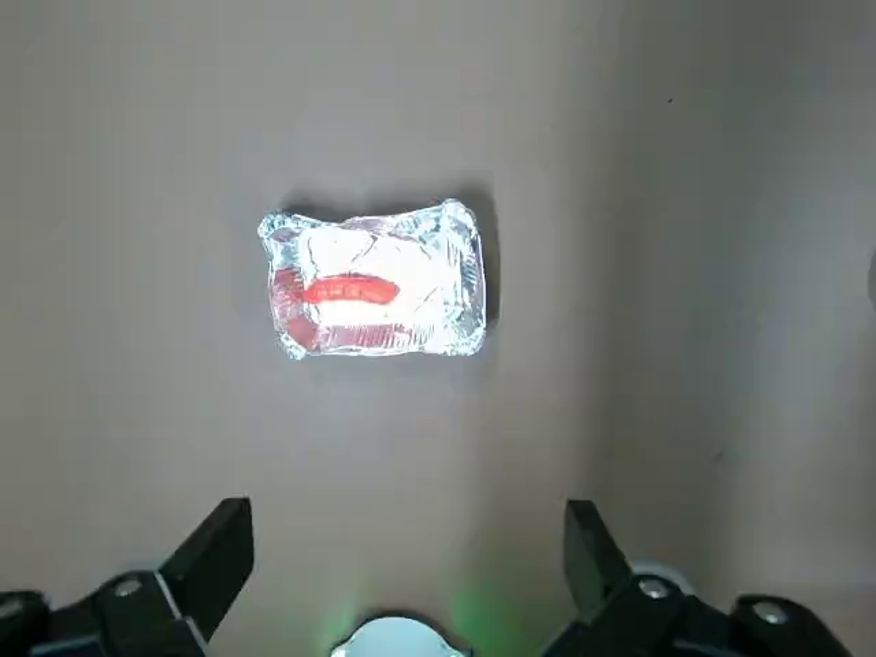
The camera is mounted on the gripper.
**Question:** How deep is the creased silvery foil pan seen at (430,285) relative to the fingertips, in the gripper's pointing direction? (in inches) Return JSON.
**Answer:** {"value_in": 16.8}

